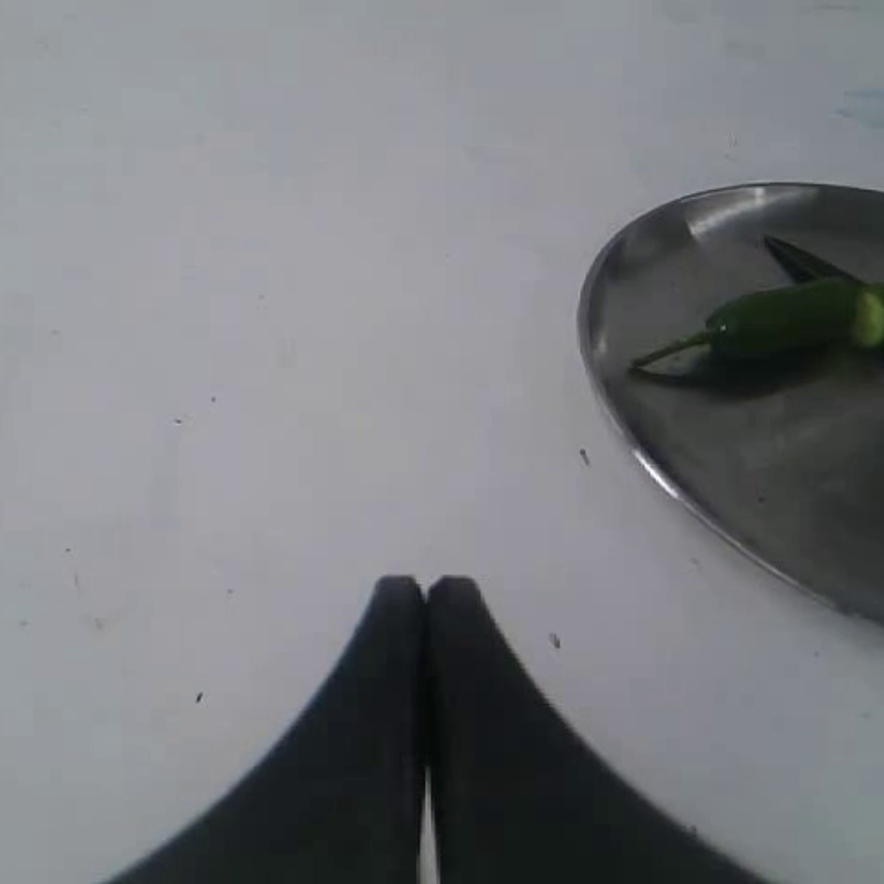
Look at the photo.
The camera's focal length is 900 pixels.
L/R of the vegetable at <824, 312> w.r.t. gripper	Right.
gripper approach offset of the vegetable at <824, 312>	0.247 m.
